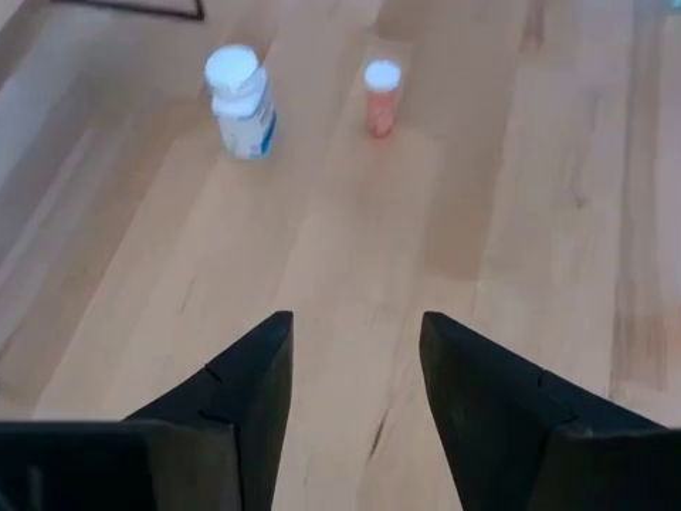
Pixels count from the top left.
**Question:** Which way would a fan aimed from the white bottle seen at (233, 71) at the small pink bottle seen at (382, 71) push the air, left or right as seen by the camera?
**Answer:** Right

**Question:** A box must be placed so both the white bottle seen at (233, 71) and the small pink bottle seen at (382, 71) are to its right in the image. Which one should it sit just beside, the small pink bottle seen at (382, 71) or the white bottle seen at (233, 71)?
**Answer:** The white bottle

